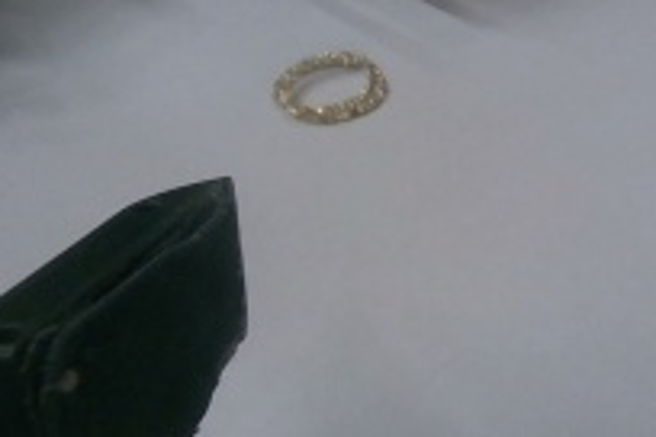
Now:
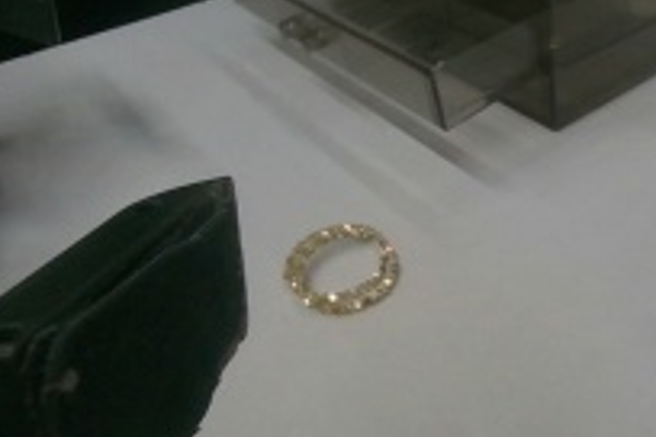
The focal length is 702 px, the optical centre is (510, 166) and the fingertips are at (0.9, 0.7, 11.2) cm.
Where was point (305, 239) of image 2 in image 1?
[296, 63]
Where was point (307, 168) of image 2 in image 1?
[299, 16]
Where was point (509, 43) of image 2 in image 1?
out of view
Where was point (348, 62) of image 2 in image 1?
out of view
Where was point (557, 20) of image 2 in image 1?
out of view
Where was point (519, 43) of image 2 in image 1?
out of view
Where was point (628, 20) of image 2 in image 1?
out of view
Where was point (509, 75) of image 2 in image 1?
out of view
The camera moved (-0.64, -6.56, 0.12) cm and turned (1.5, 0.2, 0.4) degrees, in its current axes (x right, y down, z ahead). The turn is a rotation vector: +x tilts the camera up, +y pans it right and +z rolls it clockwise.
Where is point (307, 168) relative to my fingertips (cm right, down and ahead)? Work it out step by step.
Match in image 1: (299, 16)
Lens distortion: small
Corrected for the turn = (299, 16) rotated by (-1.5, -0.2, -0.4) degrees = (296, 36)
Parallax in y = 36 − 168 = -132 px
Pixels from centre = 36 − 166 = -130 px
Depth = (focal length × move down − pixels from centre × move ahead) / parallax = (702 × (-6.56) − (-130) × 0.12) / (-132) = (-4605.12 − (-15.6)) / (-132) = -4589.52 / (-132) = 34.8 cm
Right of the camera = (x − centre x) × depth / focal length = (307 − 510) × 34.8 / 702 = -10.1 cm
Down from the camera = (y − centre y) × depth / focal length = (168 − 166) × 34.8 / 702 = 0.1 cm
From the fingertips = (right, down, depth) − fingertips = (-10.1, 0.1, 34.8) − (0.9, 0.7, 11.2) = (-11.0, -0.6, 23.6) cm
Between the fingers? no
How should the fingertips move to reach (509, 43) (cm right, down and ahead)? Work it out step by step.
Match in image 1: out of view, so can't triangulate
Estimated depth ≈ 32.0 cm
Right of the camera = (x − centre x) × depth / focal length = (509 − 510) × 32.0 / 702 = 0.0 cm
Down from the camera = (y − centre y) × depth / focal length = (43 − 166) × 32.0 / 702 = -5.6 cm
From the fingertips = (right, down, depth) − fingertips = (0.0, -5.6, 32.0) − (0.9, 0.7, 11.2) = (-0.9, -6.3, 20.8) cm
Between the fingers? no
